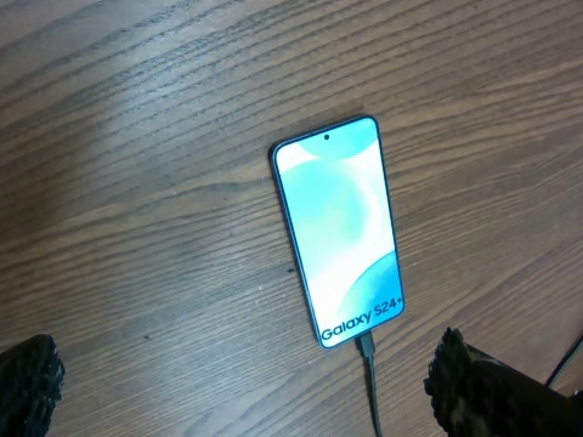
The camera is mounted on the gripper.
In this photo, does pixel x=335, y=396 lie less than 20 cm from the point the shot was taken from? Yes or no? No
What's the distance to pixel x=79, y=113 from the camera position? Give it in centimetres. 19.3
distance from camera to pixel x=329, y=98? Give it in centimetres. 25.2
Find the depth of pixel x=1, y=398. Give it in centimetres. 6.9
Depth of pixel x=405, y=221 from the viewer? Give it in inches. 12.0
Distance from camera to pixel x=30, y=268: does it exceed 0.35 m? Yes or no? No
